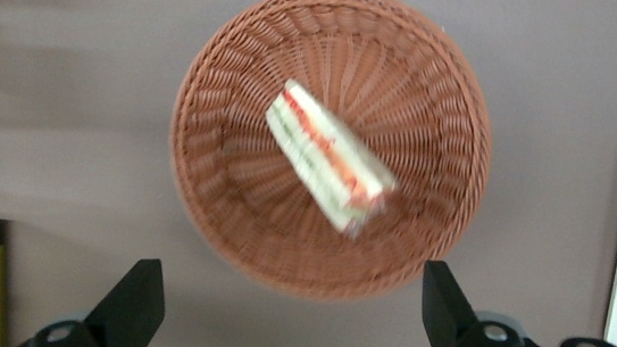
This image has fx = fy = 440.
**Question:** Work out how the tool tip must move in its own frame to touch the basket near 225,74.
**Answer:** left by 8.5 cm / up by 5.7 cm / forward by 27.0 cm

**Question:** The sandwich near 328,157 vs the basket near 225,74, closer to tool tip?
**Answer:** sandwich

